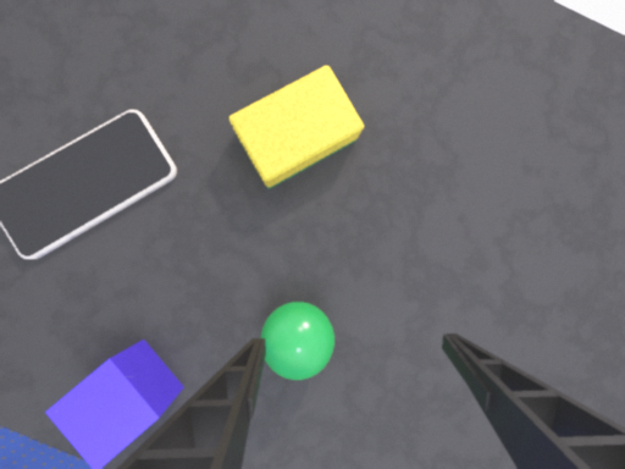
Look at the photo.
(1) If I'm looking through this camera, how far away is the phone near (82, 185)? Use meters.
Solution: That's 0.270 meters.
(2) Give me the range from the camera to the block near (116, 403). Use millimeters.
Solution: Roughly 220 millimeters from the viewpoint.
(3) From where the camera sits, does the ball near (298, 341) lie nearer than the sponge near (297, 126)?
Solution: yes
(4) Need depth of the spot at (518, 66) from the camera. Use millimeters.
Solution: Somewhere near 312 millimeters.
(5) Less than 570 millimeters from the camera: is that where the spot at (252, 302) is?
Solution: yes
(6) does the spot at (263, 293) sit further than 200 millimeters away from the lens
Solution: yes
